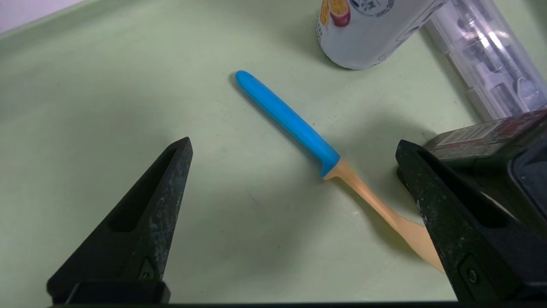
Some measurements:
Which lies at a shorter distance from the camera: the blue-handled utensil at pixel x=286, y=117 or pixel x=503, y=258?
pixel x=503, y=258
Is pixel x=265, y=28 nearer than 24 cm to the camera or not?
yes
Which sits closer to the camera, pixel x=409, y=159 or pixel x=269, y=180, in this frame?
pixel x=409, y=159
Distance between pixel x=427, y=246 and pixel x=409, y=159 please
7.3 cm
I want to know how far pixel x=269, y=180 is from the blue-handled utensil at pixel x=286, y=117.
3.8 cm
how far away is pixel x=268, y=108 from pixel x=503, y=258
11.9 cm
